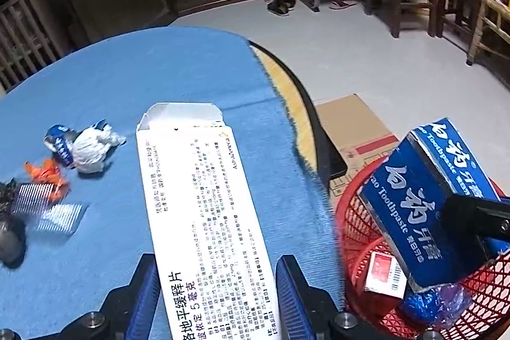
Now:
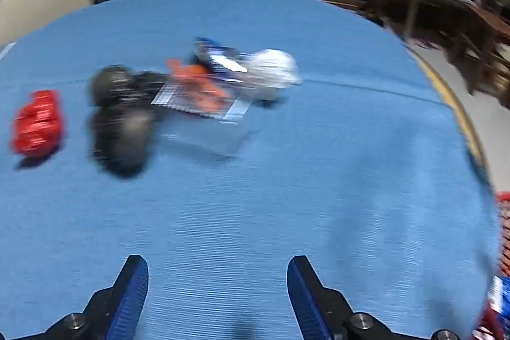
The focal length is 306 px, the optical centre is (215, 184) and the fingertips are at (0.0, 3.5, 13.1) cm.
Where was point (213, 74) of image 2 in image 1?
[58, 163]
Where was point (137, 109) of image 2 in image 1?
[0, 222]
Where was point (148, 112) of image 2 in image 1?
[8, 221]
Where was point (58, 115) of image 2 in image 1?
out of view
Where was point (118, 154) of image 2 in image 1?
[1, 256]
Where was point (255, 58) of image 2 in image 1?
[78, 141]
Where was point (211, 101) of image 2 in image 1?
[56, 190]
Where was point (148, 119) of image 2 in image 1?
[9, 227]
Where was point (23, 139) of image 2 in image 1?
out of view
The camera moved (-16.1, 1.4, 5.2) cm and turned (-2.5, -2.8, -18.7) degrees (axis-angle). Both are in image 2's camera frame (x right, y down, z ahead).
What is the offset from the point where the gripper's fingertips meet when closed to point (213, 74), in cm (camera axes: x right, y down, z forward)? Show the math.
Same point in image 1: (58, 163)
Lens distortion: too large to triangulate
Estimated depth ≈ 32.4 cm
Right of the camera ≈ -0.2 cm
Down from the camera ≈ -12.2 cm
From the fingertips = (right, down, depth) - fingertips = (-0.2, -12.2, 32.4) - (0.0, 3.5, 13.1) = (-0.2, -15.7, 19.3) cm
Between the fingers? no
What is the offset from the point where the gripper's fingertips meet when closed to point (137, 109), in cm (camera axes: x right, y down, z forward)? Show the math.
Same point in image 1: (0, 222)
Lens distortion: too large to triangulate
Estimated depth ≈ 24.1 cm
Right of the camera ≈ -6.4 cm
Down from the camera ≈ -6.2 cm
From the fingertips = (right, down, depth) - fingertips = (-6.4, -6.2, 24.1) - (0.0, 3.5, 13.1) = (-6.4, -9.7, 11.0) cm
Between the fingers? no
